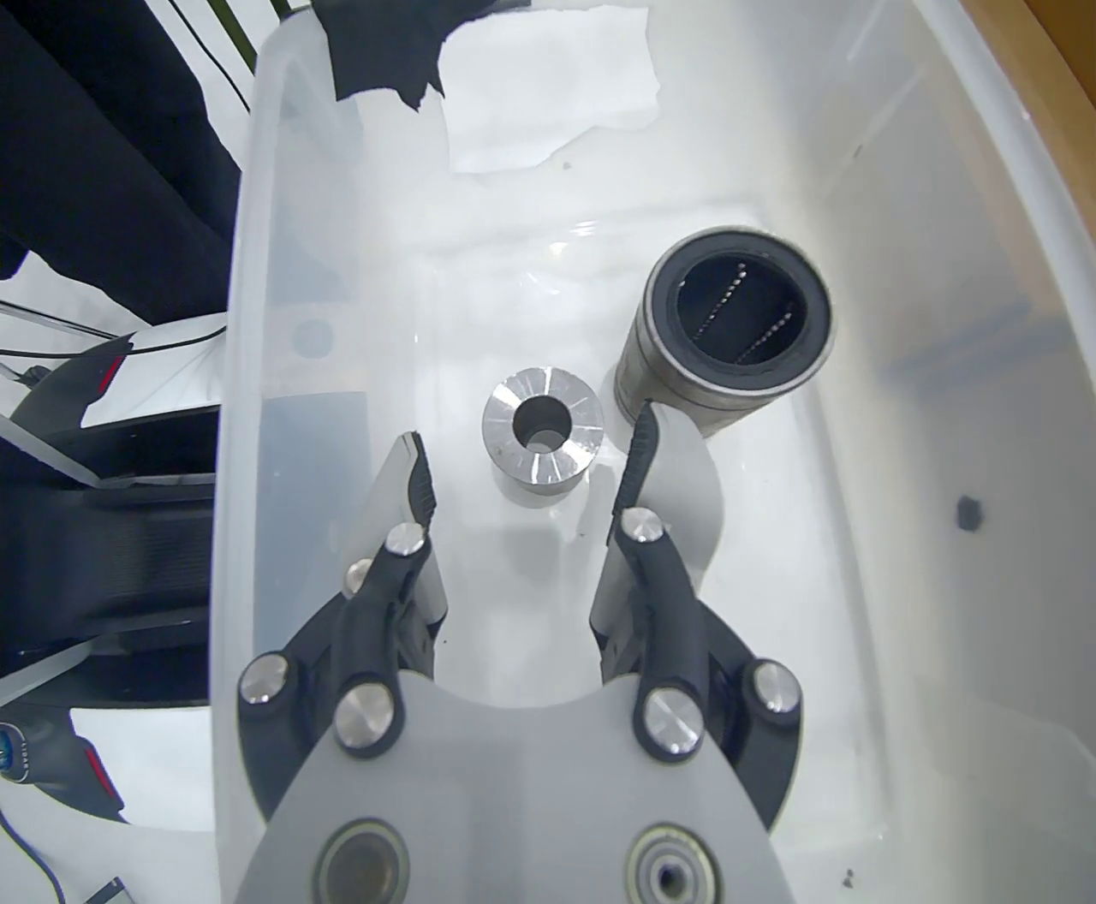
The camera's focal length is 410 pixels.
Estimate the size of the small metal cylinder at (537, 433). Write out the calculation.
Real size ≈ 3.8 cm
Edges: (509, 477), (575, 376)
Size in pixels = √((575 − 509)² + (477 − 376)²) = 121 px
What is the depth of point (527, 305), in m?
0.193
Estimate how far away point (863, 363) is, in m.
0.145
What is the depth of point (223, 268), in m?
0.526
